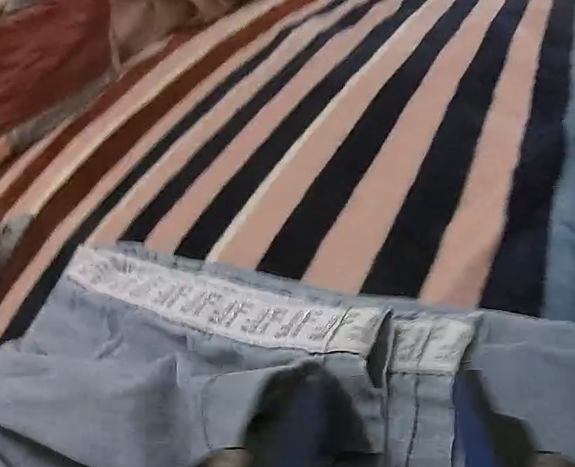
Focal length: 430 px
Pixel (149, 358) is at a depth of 7.5 inches.
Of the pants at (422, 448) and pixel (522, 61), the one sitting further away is pixel (522, 61).
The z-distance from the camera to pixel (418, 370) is 5.9 inches.
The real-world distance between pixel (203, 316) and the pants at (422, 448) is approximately 4.4 inches.
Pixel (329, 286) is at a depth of 9.0 inches.
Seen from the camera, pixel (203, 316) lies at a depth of 7.7 inches.
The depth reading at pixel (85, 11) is 22.7 inches.
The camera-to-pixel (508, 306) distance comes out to 7.3 inches.
